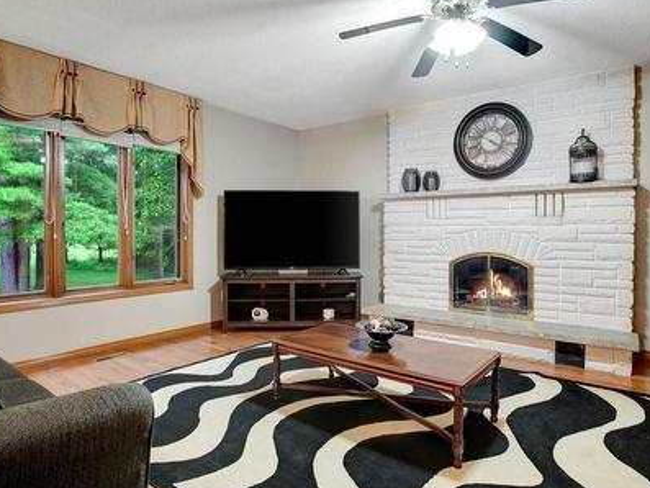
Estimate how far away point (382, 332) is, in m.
2.256
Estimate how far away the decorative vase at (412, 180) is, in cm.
418.0
